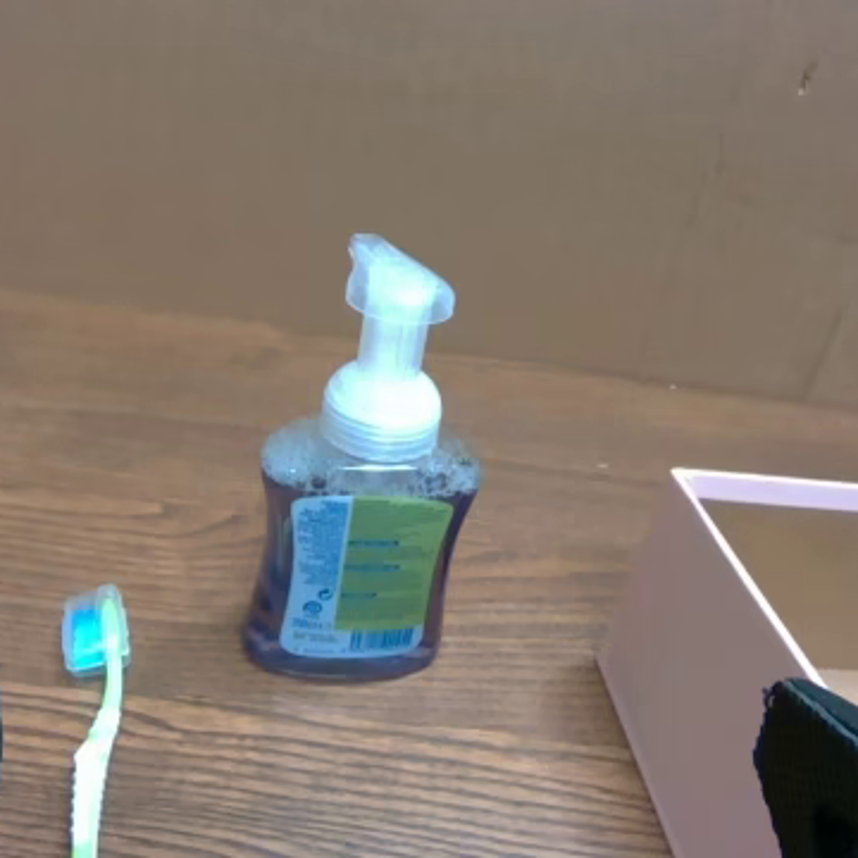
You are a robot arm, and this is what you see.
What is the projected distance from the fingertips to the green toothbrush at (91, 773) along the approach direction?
~11.1 centimetres
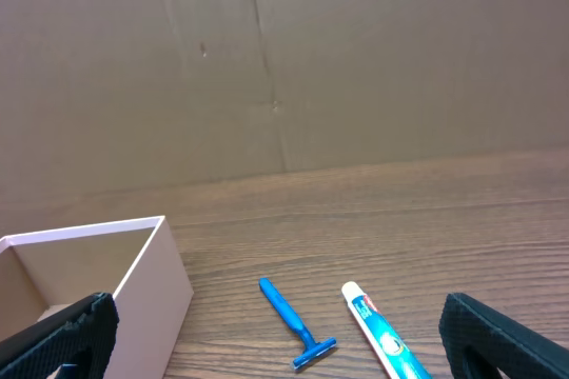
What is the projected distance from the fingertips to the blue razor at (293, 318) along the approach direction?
~15.9 centimetres
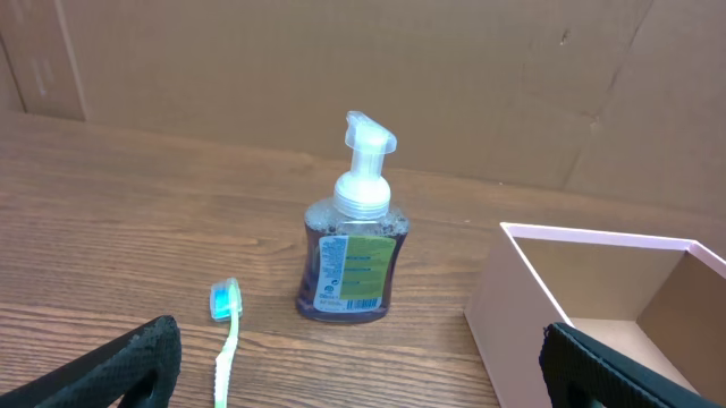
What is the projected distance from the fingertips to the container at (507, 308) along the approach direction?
~14.0 centimetres
